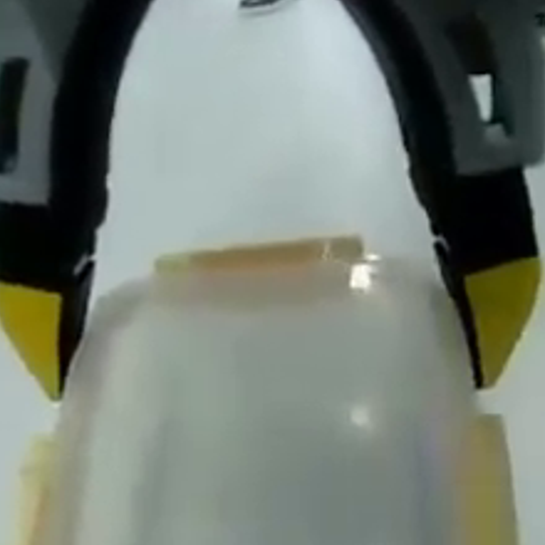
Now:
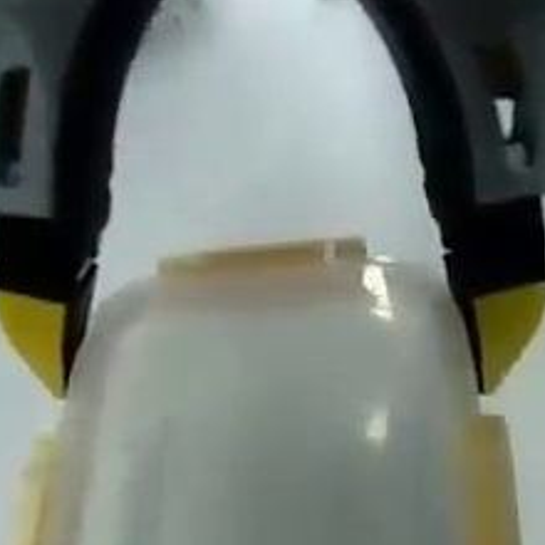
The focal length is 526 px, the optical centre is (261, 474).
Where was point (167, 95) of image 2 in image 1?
hidden
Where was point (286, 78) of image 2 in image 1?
[140, 135]
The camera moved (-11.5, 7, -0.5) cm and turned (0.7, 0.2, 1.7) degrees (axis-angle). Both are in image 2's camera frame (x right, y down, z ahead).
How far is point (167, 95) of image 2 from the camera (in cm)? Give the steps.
In image 1: hidden, so can't triangulate
Estimated depth ≈ 34.5 cm
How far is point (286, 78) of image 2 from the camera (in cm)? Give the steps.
In image 1: (140, 135)
Lens distortion: too large to triangulate
Estimated depth ≈ 32.3 cm
